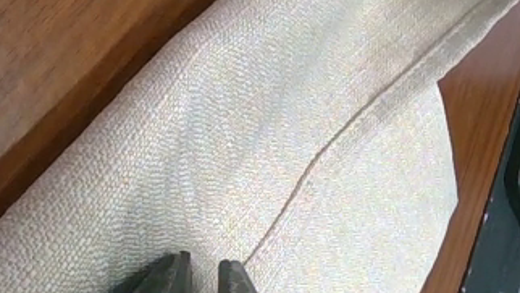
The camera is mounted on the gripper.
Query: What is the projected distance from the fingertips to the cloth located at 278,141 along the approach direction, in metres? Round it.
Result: 0.04 metres
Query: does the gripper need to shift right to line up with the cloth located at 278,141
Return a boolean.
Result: true
